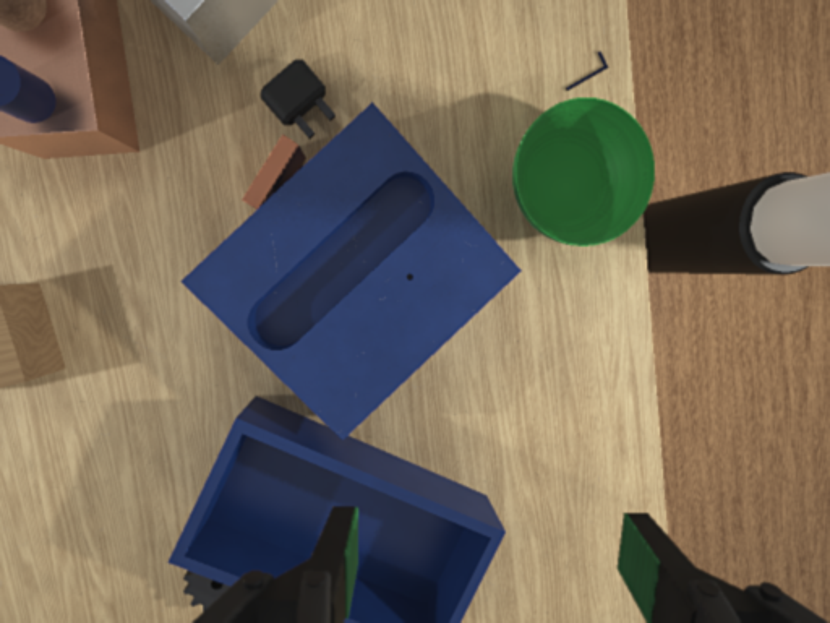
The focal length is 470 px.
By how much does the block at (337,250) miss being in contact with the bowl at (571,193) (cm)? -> approx. 3.6 cm
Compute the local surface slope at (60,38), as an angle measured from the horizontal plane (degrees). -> approx. 0 degrees
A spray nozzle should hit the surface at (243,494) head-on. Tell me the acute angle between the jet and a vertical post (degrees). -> approx. 0 degrees
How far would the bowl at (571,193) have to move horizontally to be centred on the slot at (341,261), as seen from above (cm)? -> approx. 19.9 cm
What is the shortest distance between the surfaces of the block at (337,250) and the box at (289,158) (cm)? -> approx. 0.4 cm
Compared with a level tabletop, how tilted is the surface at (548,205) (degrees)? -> approx. 1 degree
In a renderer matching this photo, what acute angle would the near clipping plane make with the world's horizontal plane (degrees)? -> approx. 8 degrees
